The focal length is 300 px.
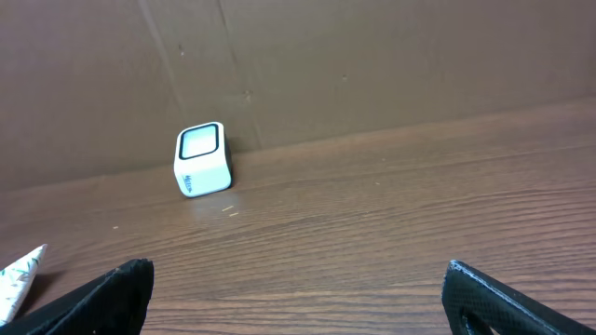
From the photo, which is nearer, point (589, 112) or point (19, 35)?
point (589, 112)

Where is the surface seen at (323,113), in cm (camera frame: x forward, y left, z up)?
(60.0, -5.6, 10.4)

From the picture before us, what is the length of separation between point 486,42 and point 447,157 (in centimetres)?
22.4

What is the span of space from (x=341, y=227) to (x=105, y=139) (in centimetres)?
59.3

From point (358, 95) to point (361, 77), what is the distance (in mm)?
34

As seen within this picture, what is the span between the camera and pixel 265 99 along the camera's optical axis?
0.598 meters

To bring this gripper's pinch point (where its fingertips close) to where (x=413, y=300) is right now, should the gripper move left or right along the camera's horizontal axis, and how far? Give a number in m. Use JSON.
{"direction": "right", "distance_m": 0.105}

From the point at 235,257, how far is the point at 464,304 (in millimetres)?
316

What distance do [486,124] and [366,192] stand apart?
0.279 metres

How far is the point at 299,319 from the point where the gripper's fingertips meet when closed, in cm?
20.9

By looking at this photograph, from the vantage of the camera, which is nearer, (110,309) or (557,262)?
(110,309)

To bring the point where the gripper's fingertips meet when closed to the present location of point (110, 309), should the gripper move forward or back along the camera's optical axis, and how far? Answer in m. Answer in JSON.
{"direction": "back", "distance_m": 0.019}

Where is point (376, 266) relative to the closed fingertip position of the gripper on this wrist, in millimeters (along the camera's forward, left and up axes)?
(214, -84, -68)

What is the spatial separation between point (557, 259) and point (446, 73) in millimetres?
368

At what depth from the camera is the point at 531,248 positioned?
28.7cm

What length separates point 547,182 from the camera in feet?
1.191

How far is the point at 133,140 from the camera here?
0.677 metres

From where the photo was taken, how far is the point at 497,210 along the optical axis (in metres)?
0.341

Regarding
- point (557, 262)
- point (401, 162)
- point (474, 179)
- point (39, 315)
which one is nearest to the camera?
point (39, 315)

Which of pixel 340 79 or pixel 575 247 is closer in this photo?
pixel 575 247

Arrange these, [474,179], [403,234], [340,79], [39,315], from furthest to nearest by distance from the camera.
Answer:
[340,79] → [474,179] → [403,234] → [39,315]

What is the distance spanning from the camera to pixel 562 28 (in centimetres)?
48.8

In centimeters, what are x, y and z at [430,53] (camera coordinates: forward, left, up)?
(52.6, -23.7, 19.8)

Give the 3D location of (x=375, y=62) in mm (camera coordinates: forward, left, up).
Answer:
(543, -145, 187)

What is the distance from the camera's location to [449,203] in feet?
1.211

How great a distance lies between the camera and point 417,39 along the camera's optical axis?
1.699 feet

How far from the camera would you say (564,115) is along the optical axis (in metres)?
0.495
